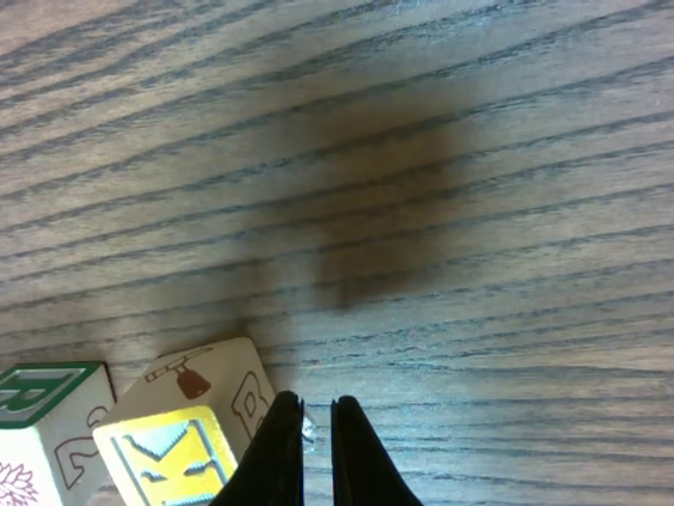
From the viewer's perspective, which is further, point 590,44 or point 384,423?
point 384,423

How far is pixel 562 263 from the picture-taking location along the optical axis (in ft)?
0.354

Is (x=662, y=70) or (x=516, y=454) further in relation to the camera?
(x=516, y=454)

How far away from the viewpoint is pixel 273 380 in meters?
0.125

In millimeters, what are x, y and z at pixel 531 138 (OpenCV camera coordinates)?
(43, -25, 101)

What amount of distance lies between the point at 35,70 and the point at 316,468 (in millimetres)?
128

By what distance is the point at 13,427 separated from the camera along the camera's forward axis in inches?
4.09

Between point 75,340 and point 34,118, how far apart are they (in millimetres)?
61

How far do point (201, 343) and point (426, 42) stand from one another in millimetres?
94

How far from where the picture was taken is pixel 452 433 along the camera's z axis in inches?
4.90

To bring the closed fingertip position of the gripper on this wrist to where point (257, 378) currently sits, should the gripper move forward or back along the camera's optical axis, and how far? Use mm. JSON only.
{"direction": "forward", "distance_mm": 22}

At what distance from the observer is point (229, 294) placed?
119mm

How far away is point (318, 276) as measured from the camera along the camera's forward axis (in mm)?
115

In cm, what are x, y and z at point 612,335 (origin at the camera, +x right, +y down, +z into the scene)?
(6.8, 2.0, 11.2)

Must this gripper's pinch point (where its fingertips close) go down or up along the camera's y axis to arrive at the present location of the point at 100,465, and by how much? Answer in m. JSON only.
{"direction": "down", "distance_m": 0.024}

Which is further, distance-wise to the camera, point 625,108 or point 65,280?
point 65,280

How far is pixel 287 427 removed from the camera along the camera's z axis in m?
0.077

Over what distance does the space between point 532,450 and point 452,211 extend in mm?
70

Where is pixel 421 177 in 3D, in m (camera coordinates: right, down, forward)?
(0.020, -0.017, 0.106)

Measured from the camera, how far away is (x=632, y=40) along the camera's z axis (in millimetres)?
93

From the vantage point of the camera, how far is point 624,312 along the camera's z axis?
110 millimetres

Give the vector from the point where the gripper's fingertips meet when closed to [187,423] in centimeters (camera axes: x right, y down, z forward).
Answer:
(-3.0, 0.1, 0.0)

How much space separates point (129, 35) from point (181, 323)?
7.2 cm

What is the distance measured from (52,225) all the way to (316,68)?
0.264 feet

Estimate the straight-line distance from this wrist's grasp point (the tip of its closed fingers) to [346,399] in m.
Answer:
0.009
